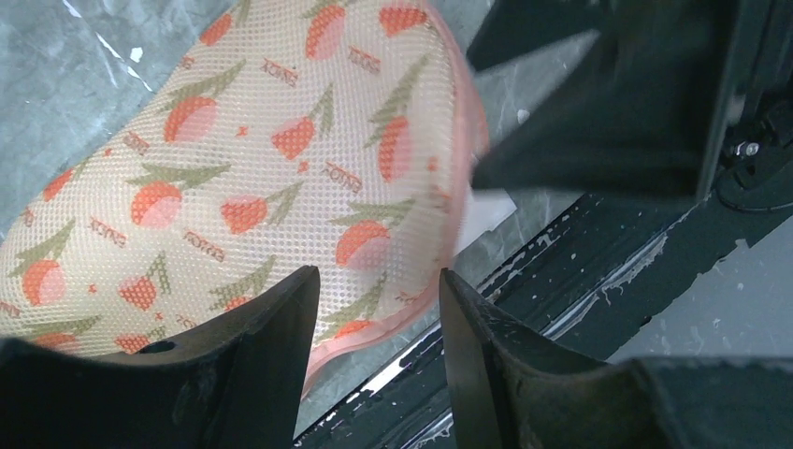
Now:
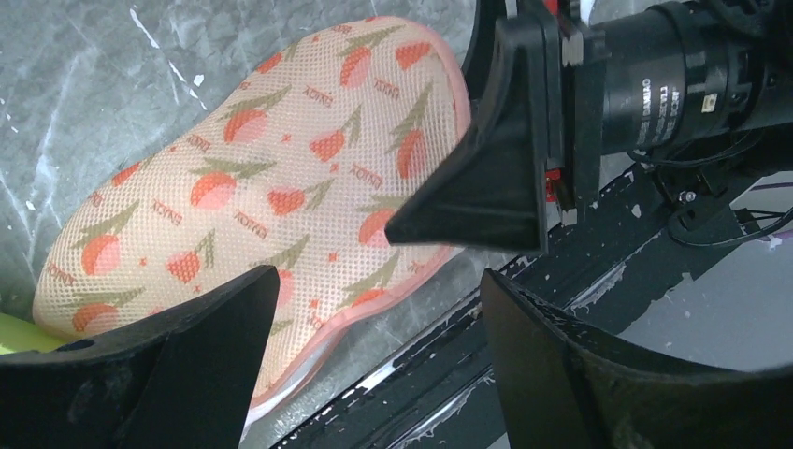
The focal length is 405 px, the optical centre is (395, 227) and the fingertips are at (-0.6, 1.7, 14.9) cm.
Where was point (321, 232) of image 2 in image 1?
[290, 252]
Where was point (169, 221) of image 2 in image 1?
[112, 242]
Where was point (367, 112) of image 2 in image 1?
[340, 93]
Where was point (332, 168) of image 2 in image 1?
[300, 168]
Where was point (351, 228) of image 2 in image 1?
[326, 246]
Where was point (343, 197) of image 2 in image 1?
[315, 206]
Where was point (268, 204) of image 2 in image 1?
[222, 220]
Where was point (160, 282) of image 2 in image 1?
[117, 310]
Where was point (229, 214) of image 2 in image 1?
[178, 234]
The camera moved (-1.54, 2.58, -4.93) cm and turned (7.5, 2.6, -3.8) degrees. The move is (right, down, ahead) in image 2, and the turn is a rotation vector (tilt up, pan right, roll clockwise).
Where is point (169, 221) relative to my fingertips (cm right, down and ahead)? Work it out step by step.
Same point in image 1: (112, 242)
Lens distortion: small
Corrected for the turn = (112, 242) rotated by (-7.5, -2.6, 3.8) degrees = (78, 277)
Parallax in x = 78 - 169 = -91 px
Pixels from centre = 78 - 395 = -317 px
Depth = (focal length × move right - pixels from centre × move ahead) / parallax = (405 × (-1.54) - (-317) × (-4.93)) / (-91) = (-623.7 - 1562.81) / (-91) = -2186.51 / (-91) = 24.0 cm
Right of the camera = (x - centre x) × depth / focal length = (169 - 395) × 24.0 / 405 = -13.4 cm
Down from the camera = (y - centre y) × depth / focal length = (221 - 227) × 24.0 / 405 = -0.4 cm
From the fingertips = (right, down, depth) - fingertips = (-13.4, -0.4, 24.0) - (-0.6, 1.7, 14.9) = (-12.8, -2.1, 9.1) cm
If I closed now, would that point be between the fingertips? no
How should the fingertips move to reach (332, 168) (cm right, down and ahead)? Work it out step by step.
Same point in image 1: (300, 168)
Lens distortion: small
Corrected for the turn = (300, 168) rotated by (-7.5, -2.6, 3.8) degrees = (284, 214)
Parallax in x = 284 - 332 = -48 px
Pixels from centre = 284 - 395 = -111 px
Depth = (focal length × move right - pixels from centre × move ahead) / parallax = (405 × (-1.54) - (-111) × (-4.93)) / (-48) = (-623.7 - 547.23) / (-48) = -1170.93 / (-48) = 24.4 cm
Right of the camera = (x - centre x) × depth / focal length = (332 - 395) × 24.4 / 405 = -3.8 cm
Down from the camera = (y - centre y) × depth / focal length = (168 - 227) × 24.4 / 405 = -3.6 cm
From the fingertips = (right, down, depth) - fingertips = (-3.8, -3.6, 24.4) - (-0.6, 1.7, 14.9) = (-3.2, -5.3, 9.5) cm
If I closed now, would that point be between the fingertips? no
